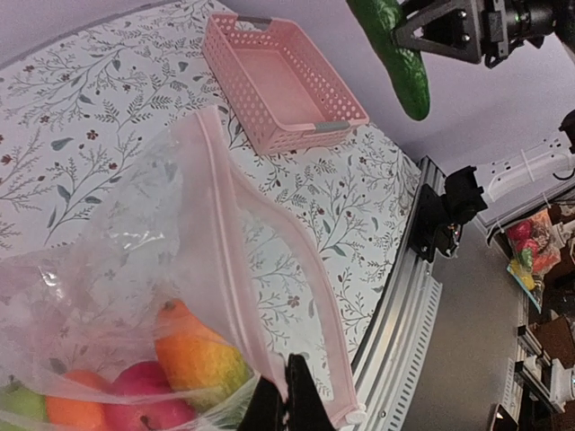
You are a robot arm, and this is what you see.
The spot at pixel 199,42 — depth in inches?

20.9 in

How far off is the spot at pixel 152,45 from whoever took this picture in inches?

18.6 in

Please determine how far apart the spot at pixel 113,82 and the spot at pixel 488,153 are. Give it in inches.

32.7 in

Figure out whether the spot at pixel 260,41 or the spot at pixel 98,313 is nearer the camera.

the spot at pixel 98,313

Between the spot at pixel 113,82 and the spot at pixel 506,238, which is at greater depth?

the spot at pixel 506,238

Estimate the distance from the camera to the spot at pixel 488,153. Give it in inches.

25.9 in

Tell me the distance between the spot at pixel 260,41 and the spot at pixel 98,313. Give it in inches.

22.6 in

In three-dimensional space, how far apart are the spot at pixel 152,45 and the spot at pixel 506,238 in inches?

39.9 in

